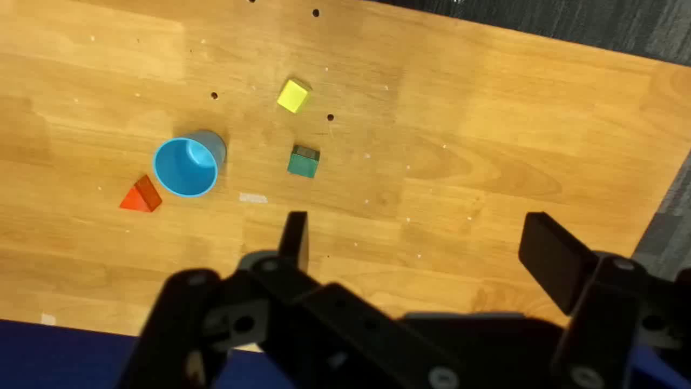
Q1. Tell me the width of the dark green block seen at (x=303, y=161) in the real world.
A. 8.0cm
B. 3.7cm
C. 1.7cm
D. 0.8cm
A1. B.

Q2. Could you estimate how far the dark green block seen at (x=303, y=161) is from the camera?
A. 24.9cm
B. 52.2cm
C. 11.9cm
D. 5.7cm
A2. B.

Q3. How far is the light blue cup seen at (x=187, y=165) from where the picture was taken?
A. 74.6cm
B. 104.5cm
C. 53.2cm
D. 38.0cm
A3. C.

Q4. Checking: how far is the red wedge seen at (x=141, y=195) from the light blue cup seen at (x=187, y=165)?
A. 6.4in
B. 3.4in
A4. B.

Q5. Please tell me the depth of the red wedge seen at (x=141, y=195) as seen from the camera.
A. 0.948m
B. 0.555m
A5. B.

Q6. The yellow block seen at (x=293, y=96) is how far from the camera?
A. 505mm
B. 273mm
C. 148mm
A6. A.

